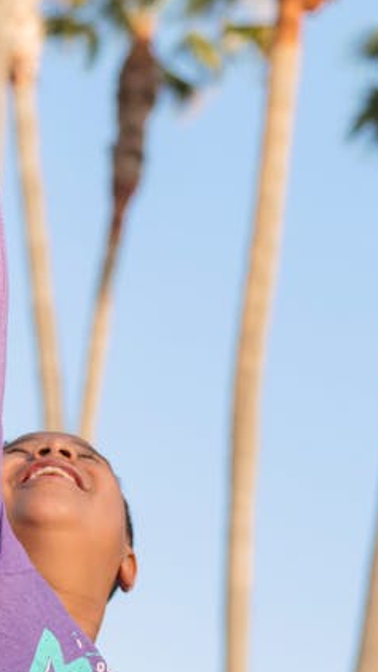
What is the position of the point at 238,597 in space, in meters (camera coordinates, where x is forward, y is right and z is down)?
(21.08, 0.47, 2.48)

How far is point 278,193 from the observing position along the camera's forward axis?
20442 millimetres

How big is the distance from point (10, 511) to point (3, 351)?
1.03 feet

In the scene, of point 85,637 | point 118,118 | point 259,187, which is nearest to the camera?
point 85,637

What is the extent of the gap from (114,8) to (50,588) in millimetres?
23203

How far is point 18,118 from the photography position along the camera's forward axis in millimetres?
22834

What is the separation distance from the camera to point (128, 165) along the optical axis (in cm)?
2572

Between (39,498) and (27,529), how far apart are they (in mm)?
45

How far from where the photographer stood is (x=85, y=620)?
291 cm

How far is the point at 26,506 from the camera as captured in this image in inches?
114

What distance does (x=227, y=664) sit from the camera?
68.6 ft

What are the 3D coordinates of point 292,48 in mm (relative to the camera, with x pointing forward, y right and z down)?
(20514, 960, -2659)

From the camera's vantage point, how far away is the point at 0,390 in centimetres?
265

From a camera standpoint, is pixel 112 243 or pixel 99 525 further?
pixel 112 243

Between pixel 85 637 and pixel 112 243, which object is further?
pixel 112 243

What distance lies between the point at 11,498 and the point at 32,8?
20378 mm

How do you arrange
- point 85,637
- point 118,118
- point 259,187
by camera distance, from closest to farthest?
1. point 85,637
2. point 259,187
3. point 118,118

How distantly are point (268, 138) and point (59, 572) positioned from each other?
1776cm

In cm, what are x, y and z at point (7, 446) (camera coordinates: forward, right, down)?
(311, -26, 15)

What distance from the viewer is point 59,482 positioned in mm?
2946

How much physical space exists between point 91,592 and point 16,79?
66.4 feet

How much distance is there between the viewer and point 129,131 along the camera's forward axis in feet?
84.2
